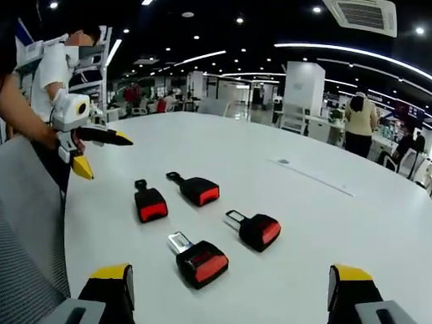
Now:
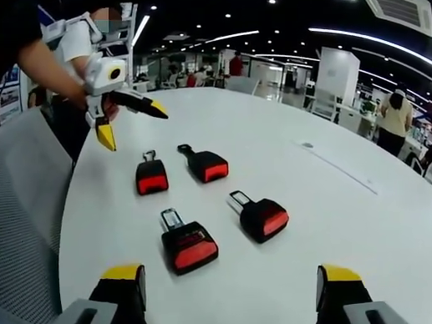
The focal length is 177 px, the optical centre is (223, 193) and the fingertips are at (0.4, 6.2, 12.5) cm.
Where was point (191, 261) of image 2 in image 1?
[207, 275]
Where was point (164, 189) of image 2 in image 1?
[164, 215]
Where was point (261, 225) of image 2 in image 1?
[259, 237]
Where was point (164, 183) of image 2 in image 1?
[163, 209]
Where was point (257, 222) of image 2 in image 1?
[255, 235]
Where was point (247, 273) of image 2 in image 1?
[256, 278]
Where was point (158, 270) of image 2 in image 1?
[177, 288]
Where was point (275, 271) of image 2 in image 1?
[278, 273]
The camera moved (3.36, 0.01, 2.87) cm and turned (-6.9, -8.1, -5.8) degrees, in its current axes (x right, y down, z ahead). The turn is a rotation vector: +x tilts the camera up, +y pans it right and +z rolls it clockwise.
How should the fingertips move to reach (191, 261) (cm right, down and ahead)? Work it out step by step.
Match in image 1: (207, 275)
Lens distortion: small
Without the rotation = (207, 275) rotated by (6.9, 8.1, 5.8) degrees = (225, 249)
Parallax in x = 225 - 191 = 34 px
Pixels from centre = 225 - 223 = 2 px
Depth = (focal length · move right - pixels from centre · move ahead) / parallax = (177 · 3.36 - 2 · 2.87) / 34 = (594.72 - 5.74) / 34 = 588.98 / 34 = 17.3 cm
Right of the camera ≈ -3.3 cm
Down from the camera ≈ 7.1 cm
Offset = (right, down, depth) - fingertips = (-3.3, 7.1, 17.3) - (0.4, 6.2, 12.5) = (-3.7, 0.9, 4.8) cm
If I closed now, would that point be between the fingertips? no
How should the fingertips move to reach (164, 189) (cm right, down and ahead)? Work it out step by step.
Match in image 1: (164, 215)
Lens distortion: small
Without the rotation = (164, 215) rotated by (6.9, 8.1, 5.8) degrees = (190, 189)
Parallax in x = 190 - 164 = 26 px
Pixels from centre = 190 - 223 = -33 px
Depth = (focal length · move right - pixels from centre · move ahead) / parallax = (177 · 3.36 - (-33) · 2.87) / 26 = (594.72 - (-94.71)) / 26 = 689.43 / 26 = 26.5 cm
Right of the camera ≈ -9.2 cm
Down from the camera ≈ -0.6 cm
Offset = (right, down, depth) - fingertips = (-9.2, -0.6, 26.5) - (0.4, 6.2, 12.5) = (-9.6, -6.8, 14.0) cm
If I closed now, would that point be between the fingertips? no
